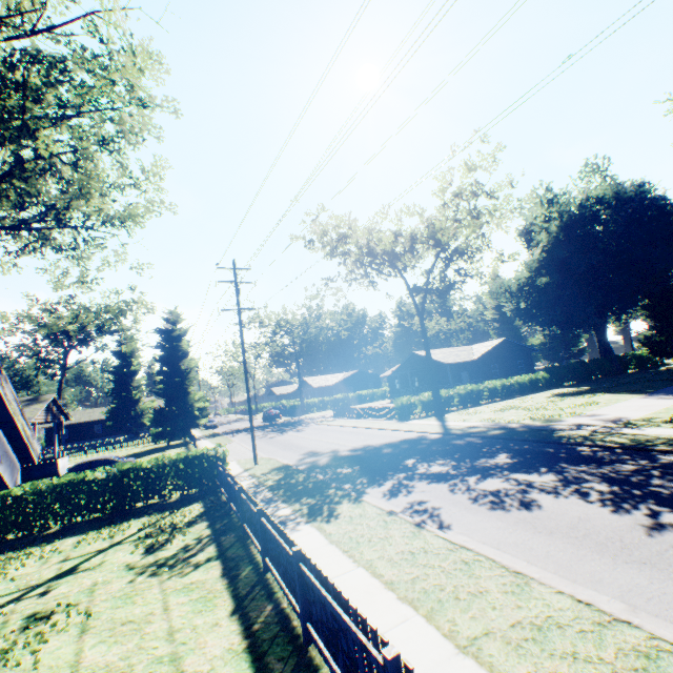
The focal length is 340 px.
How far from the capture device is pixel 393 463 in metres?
14.7

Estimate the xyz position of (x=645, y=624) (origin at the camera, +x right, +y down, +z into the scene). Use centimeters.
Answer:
(387, 361, 422)

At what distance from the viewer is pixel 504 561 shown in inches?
237

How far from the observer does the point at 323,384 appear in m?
67.1

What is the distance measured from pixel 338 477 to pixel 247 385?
26.2 ft

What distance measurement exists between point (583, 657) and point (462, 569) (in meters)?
2.20

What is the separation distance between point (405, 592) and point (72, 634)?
233 inches

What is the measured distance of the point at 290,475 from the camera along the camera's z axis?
14797 millimetres

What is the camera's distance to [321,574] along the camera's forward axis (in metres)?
4.37

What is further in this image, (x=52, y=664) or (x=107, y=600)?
(x=107, y=600)

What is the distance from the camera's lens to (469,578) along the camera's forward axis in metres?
5.66

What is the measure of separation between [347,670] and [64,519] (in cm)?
1349

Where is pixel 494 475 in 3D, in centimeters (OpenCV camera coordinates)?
(517, 455, 1099)

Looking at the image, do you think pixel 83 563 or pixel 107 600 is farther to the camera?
pixel 83 563

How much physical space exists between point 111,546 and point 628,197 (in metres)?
52.4

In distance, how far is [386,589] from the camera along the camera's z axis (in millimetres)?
5727

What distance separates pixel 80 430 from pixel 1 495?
60570 mm

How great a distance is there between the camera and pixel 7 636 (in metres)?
6.06

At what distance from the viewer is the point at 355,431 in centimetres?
2655

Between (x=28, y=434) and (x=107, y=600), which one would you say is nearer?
(x=28, y=434)

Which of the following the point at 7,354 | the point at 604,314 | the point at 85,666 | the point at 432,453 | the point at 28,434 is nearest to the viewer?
the point at 28,434

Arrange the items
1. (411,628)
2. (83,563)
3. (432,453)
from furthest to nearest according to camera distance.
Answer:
(432,453) → (83,563) → (411,628)

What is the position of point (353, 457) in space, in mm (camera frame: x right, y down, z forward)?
(874, 6119, 16953)
